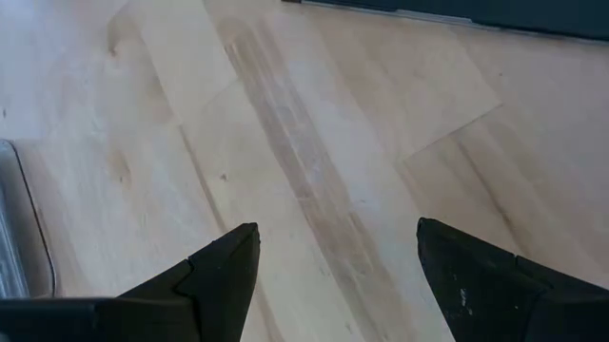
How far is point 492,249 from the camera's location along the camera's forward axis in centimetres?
7.8

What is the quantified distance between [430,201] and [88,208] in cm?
21.2

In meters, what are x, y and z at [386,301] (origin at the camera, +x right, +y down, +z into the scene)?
(0.033, 0.052, 0.126)

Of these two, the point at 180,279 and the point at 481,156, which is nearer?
the point at 180,279

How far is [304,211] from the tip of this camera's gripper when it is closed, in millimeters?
35

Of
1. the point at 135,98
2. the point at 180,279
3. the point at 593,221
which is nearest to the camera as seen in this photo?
the point at 180,279

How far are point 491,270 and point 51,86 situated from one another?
11.59 inches

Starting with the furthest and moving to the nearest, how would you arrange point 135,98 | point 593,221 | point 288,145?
1. point 135,98
2. point 288,145
3. point 593,221

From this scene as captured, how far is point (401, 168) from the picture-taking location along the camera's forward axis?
12.6 centimetres

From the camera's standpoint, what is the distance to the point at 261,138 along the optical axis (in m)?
0.15

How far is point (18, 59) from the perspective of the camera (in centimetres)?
24.7

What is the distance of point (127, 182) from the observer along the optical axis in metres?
0.19

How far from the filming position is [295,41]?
14.7 cm

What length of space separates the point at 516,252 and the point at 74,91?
0.28 m

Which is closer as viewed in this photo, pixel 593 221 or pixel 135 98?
pixel 593 221

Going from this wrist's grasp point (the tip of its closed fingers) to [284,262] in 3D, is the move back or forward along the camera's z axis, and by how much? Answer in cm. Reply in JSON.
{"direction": "forward", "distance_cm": 3.6}

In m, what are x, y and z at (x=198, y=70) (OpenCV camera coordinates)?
(-0.061, -0.058, 0.171)

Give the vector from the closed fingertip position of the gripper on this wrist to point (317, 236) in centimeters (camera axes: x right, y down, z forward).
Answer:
(-0.6, 0.9, 2.9)

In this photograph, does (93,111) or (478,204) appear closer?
(478,204)

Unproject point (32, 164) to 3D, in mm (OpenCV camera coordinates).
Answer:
(-210, -8, 233)

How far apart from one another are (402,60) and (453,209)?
0.06m

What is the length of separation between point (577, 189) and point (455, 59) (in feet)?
0.20

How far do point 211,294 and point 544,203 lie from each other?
112mm

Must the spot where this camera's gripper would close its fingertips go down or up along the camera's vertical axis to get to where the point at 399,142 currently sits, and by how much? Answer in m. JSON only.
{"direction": "up", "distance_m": 0.032}

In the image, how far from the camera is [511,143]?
0.363 feet

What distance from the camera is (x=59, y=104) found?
0.22 m

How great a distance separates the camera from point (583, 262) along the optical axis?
0.332 ft
